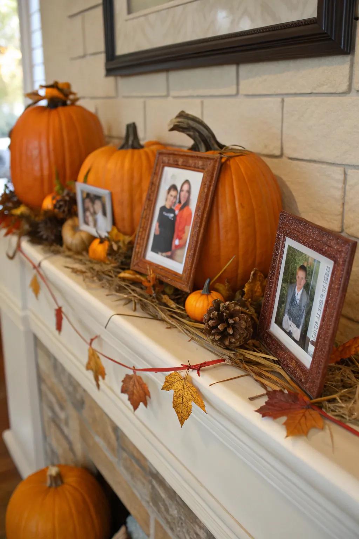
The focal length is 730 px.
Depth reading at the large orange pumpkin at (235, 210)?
113.5 centimetres
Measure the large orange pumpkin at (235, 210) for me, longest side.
26.2 centimetres
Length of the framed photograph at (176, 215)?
21.0 centimetres
